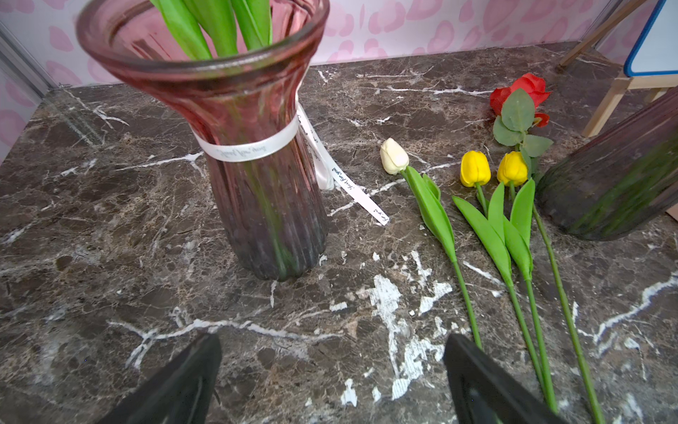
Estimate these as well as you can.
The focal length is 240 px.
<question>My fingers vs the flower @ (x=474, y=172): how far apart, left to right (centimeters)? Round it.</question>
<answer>Probably 18 cm to the right.</answer>
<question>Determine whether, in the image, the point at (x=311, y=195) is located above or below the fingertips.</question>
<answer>In the image, the point at (x=311, y=195) is above the fingertips.</answer>
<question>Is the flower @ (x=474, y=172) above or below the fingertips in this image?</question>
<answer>The flower @ (x=474, y=172) appears above the fingertips in the image.</answer>
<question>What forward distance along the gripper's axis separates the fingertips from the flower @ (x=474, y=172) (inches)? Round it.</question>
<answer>Approximately 9 in.</answer>
